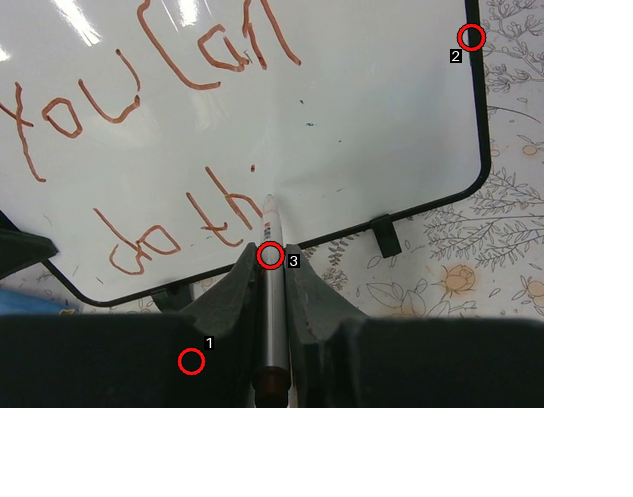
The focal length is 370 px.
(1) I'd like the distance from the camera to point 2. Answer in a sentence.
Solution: The depth is 17.6 centimetres.
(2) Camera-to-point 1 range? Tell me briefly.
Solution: 4.4 centimetres, roughly.
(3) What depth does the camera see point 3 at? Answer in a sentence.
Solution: That's 13.8 centimetres.
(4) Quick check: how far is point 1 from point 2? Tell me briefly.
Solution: ~19.6 centimetres
